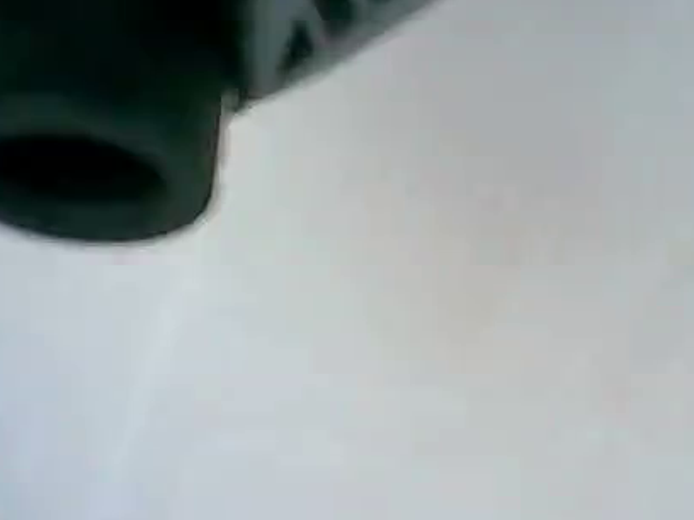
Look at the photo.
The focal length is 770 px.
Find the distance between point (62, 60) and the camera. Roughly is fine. 8 centimetres
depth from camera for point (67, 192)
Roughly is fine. 10 centimetres
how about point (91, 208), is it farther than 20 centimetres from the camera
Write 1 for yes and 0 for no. 0
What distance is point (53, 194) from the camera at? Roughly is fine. 10 centimetres
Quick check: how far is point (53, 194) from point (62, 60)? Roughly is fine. 2 centimetres
